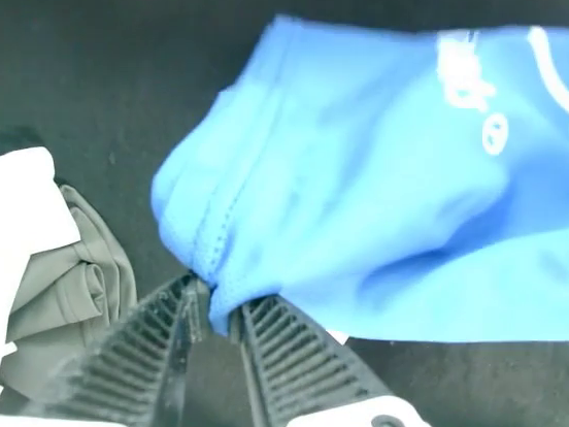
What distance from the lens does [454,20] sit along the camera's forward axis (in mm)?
275

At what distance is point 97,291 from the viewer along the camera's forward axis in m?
0.291

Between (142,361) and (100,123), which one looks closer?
(142,361)

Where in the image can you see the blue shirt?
[381, 214]

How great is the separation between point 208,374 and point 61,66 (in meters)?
0.222

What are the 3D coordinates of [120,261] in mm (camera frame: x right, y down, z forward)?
(-106, 31, 296)

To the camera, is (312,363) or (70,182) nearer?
(312,363)

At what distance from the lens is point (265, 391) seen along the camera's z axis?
8.9 cm

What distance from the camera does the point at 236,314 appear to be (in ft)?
0.409

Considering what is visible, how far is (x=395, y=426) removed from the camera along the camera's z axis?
0.262ft

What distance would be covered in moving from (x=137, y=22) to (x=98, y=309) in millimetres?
183

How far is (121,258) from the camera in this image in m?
0.296

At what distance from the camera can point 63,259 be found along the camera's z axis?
0.289 meters

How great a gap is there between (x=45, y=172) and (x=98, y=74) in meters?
0.071

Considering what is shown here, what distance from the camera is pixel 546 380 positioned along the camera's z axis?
278 millimetres

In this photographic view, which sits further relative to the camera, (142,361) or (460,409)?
(460,409)

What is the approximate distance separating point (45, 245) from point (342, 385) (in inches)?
9.99

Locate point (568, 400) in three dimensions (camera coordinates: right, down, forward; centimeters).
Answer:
(16.3, 10.7, 27.8)
